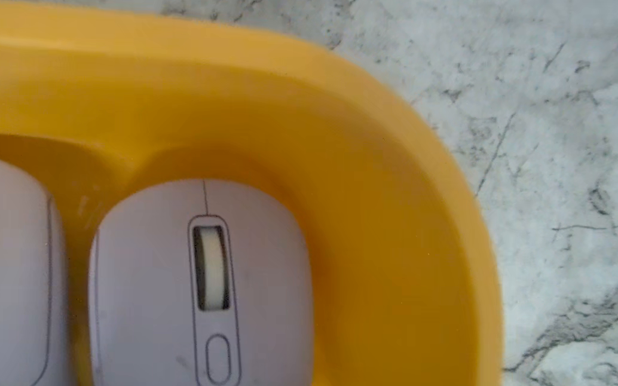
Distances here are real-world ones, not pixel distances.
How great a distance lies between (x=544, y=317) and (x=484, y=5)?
10.8cm

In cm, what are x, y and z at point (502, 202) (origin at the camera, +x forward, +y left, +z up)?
(16.2, -6.5, -0.4)

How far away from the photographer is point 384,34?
14.6 centimetres

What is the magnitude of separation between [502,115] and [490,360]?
10.7cm

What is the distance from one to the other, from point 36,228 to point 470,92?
0.473ft

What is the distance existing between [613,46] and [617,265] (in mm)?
77

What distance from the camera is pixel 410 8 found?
150 millimetres

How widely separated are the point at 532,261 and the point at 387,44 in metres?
0.09

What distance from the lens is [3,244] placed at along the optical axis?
0.231 ft

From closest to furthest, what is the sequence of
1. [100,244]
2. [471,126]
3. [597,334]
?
[100,244] → [471,126] → [597,334]

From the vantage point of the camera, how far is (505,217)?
163 millimetres

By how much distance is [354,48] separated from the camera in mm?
141

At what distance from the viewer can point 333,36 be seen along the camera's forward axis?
5.46 inches

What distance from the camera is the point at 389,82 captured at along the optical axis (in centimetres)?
14.4

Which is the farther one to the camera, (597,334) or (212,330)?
(597,334)

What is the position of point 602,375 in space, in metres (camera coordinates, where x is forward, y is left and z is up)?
(0.185, -0.113, -0.069)

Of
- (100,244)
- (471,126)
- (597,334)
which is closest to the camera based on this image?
(100,244)

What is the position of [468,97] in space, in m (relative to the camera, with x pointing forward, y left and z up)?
(0.159, -0.052, 0.030)

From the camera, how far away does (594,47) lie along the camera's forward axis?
182 millimetres

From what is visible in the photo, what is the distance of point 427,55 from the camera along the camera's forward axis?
153 millimetres
